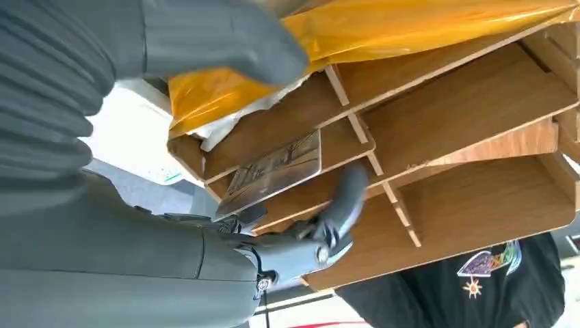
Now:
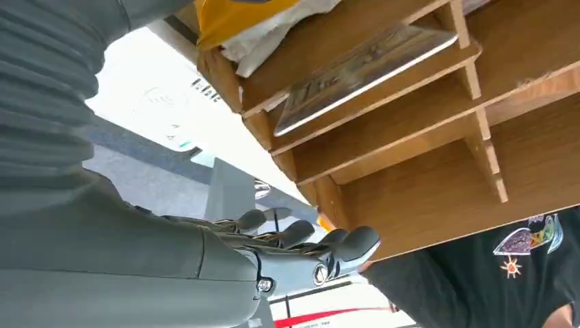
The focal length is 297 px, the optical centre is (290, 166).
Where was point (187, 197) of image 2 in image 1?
[172, 208]
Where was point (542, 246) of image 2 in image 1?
[502, 268]
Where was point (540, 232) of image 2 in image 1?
[501, 255]
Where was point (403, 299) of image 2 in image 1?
[374, 315]
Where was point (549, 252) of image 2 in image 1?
[508, 273]
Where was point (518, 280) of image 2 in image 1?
[479, 300]
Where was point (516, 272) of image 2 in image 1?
[477, 292]
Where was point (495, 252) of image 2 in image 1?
[459, 273]
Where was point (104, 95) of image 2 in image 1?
[99, 147]
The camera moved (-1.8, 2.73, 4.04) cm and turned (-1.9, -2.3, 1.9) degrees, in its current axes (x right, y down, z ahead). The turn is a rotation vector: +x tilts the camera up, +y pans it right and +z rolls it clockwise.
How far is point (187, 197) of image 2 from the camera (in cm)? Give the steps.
Match in image 1: (172, 208)
Lens distortion: small
Corrected for the turn = (172, 208) rotated by (1.9, 2.3, -1.9) degrees = (187, 201)
Shift in y = 201 − 197 = 4 px, too small to triangulate
Depth ≈ 202.8 cm
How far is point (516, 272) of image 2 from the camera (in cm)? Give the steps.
Match in image 1: (477, 292)
Lens distortion: small
Corrected for the turn = (477, 292) rotated by (1.9, 2.3, -1.9) degrees = (495, 277)
Shift in x = 495 − 516 = -21 px
Pixels from centre = 495 − 290 = 205 px
Depth = (focal length × move right − pixels from centre × move ahead) ÷ shift = (297 × (-1.8) − 205 × 4.04) ÷ (-21) = (-534.6 − 828.2) ÷ (-21) = -1362.8 ÷ (-21) = 64.9 cm
